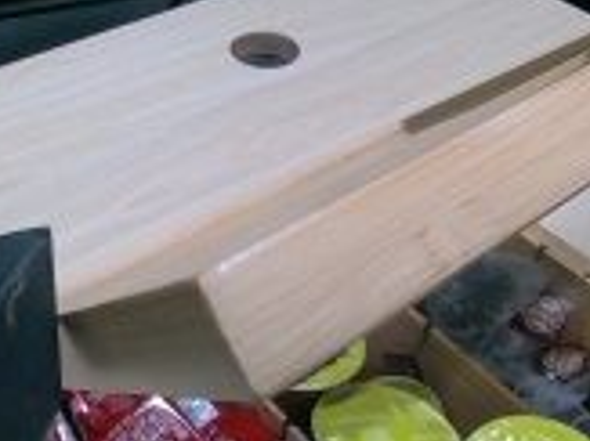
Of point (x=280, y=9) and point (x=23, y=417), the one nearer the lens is point (x=23, y=417).
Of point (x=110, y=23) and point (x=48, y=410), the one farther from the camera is point (x=110, y=23).
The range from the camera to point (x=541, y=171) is 9.3 cm.
